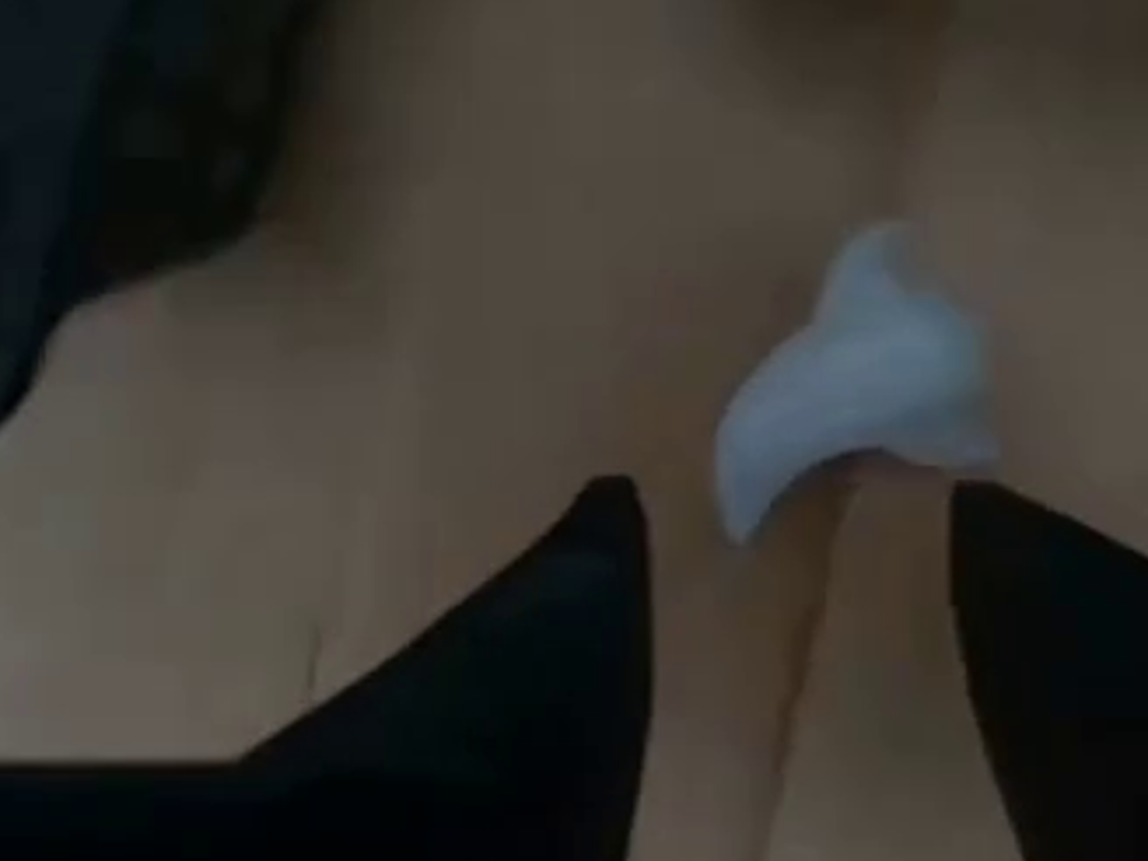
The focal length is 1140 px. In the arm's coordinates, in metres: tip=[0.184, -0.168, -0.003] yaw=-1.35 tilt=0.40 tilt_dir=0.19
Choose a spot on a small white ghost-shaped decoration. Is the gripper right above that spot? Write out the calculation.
Small white ghost-shaped decoration: pixel (866, 386)
Where the gripper would land: (819, 539)
Gap right in the picture ≈ 0.004 m
Gap up in the picture ≈ 0.015 m
Picture right, in the arm's axes = (cos(yaw), sin(yaw)) = (cos(-1.35), sin(-1.35)) = (0.219, -0.976)
Picture up, in the arm's axes = (-sin(yaw), cos(yaw)) = (0.976, 0.219)
Move = gap right × picture right + gap up × picture up = 0.004 × (0.219, -0.976) + 0.015 × (0.976, 0.219) = (0.016, -0.001) m
Target = tip + move = (0.184, -0.168) + (0.016, -0.001) = (0.200, -0.169) m
Length of the move = √(0.016² + (-0.001)²) = 0.016 m
Lined up (within 0.02 m)? 0.016 < 0.02, so yes
